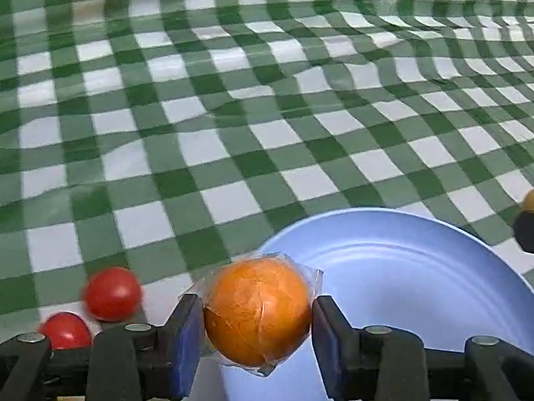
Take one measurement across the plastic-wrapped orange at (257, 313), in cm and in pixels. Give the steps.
True span ≈ 3.3 cm
Opposite edges: (257, 258), (257, 366)
Span in the image = 366 − 258 = 108 px
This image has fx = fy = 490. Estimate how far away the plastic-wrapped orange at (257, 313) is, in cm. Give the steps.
Distance = focal length × true span / span in the image = 490 × 3.3 / 108 = 15.0 cm
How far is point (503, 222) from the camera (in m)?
0.363
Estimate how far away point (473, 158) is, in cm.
41.2
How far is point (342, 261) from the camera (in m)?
0.304
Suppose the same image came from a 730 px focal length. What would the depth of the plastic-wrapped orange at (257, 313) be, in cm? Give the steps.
Distance = focal length × true span / span in the image = 730 × 3.3 / 108 = 22.3 cm
